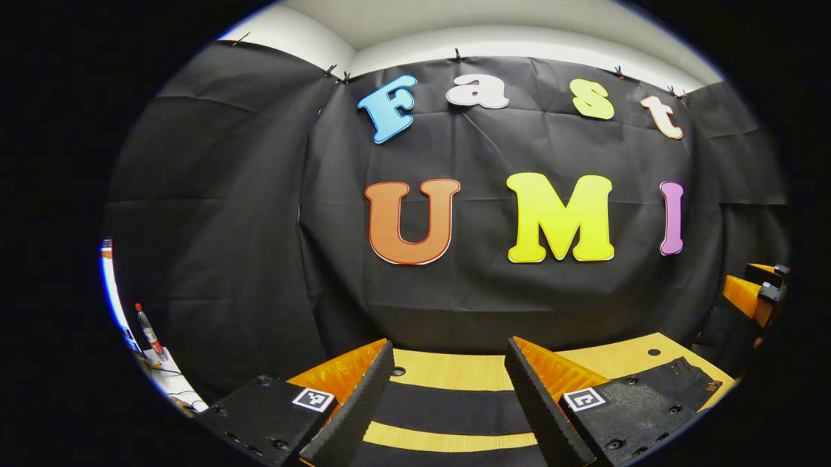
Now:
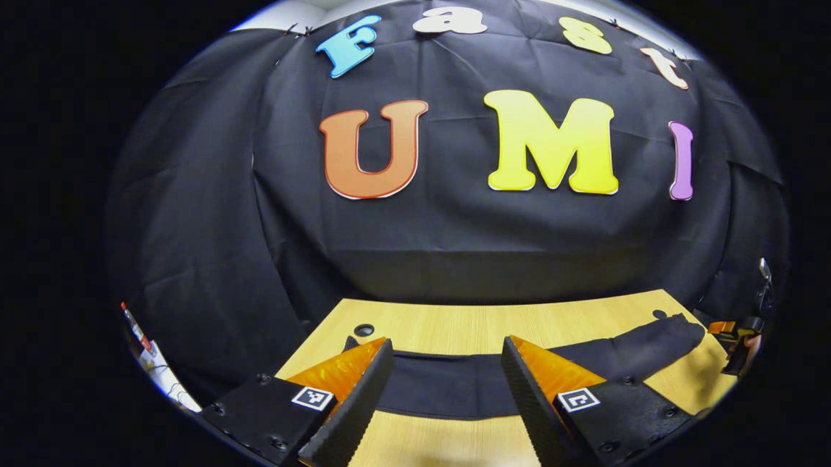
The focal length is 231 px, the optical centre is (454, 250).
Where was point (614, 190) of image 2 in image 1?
[610, 256]
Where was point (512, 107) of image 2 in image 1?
[529, 190]
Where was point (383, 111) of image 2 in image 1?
[422, 187]
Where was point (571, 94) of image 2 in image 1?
[577, 171]
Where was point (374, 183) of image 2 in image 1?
[413, 252]
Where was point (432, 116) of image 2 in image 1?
[464, 196]
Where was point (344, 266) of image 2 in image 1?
[379, 319]
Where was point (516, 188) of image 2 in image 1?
[531, 261]
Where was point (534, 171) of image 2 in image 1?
[545, 246]
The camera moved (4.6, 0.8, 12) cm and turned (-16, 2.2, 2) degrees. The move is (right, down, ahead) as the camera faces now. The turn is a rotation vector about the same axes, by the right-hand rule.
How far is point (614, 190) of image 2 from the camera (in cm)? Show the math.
Match in image 1: (610, 256)
Lens distortion: too large to triangulate
Depth by eye ≈ 45.6 cm
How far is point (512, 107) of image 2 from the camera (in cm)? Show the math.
Match in image 1: (529, 190)
Lens distortion: too large to triangulate
Depth by eye ≈ 42.7 cm
